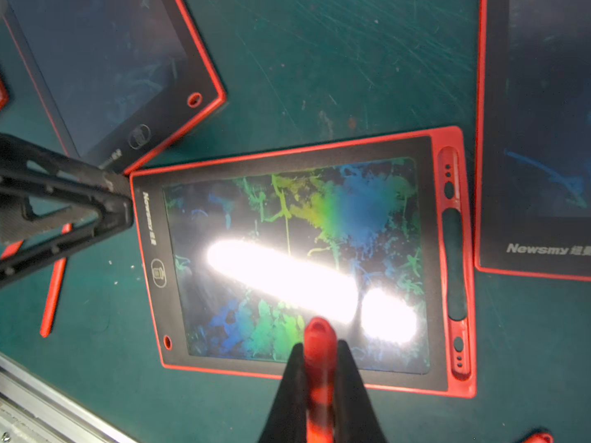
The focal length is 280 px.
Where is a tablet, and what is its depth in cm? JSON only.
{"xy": [328, 231], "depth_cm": 17.4}
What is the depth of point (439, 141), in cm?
15.1
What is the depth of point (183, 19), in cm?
18.2
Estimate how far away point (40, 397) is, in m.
0.272
